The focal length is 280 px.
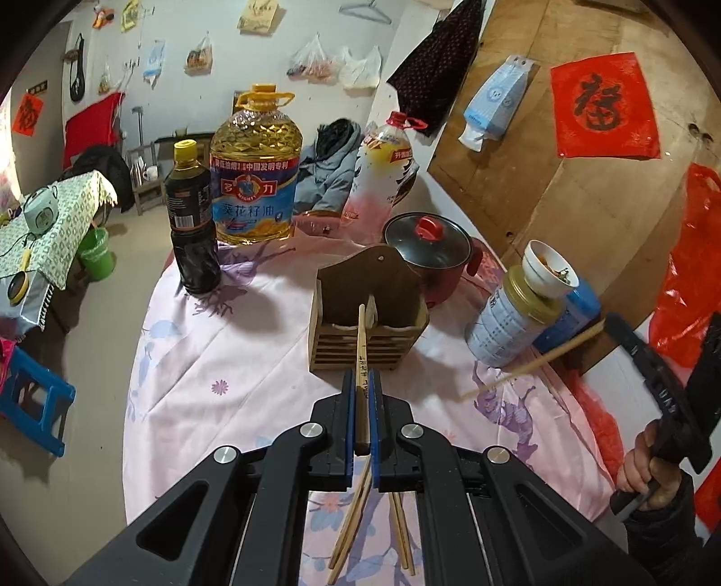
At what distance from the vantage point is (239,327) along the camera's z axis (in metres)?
0.424

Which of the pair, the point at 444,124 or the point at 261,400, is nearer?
the point at 261,400

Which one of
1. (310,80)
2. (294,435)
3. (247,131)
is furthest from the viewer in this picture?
(310,80)

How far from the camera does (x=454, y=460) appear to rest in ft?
0.214

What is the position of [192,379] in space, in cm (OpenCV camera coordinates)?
(-24.9, 10.7, 34.2)

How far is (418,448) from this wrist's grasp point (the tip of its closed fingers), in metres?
0.062

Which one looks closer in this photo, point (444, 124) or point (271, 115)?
point (271, 115)

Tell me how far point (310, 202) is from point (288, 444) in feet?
3.345

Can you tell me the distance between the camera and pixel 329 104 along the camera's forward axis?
73.69 inches

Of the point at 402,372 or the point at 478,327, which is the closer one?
the point at 402,372

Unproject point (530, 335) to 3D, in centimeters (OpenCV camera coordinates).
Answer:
(29.8, 5.0, 42.6)

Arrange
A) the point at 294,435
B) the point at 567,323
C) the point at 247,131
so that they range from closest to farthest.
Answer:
the point at 294,435, the point at 247,131, the point at 567,323

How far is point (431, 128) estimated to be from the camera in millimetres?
1063

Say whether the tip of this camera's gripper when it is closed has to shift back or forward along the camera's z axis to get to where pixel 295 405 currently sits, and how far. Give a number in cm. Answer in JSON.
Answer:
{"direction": "forward", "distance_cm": 23.8}

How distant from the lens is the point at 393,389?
42.5 centimetres

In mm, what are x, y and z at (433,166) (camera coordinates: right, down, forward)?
(335, -656, 1146)

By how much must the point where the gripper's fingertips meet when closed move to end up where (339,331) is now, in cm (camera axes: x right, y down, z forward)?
(-2.7, -0.4, 20.8)

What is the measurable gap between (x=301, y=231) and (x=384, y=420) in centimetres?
55.8

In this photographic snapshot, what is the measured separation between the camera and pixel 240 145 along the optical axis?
0.354 metres

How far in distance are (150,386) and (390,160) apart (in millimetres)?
539

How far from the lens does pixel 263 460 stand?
65 millimetres

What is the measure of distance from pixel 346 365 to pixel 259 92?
1.504ft

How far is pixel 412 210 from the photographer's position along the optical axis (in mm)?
1359

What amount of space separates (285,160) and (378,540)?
0.578m

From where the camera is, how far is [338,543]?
0.829 ft

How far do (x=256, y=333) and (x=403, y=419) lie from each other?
385mm

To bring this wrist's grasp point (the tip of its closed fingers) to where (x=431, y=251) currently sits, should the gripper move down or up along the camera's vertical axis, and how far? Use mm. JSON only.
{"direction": "up", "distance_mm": 128}
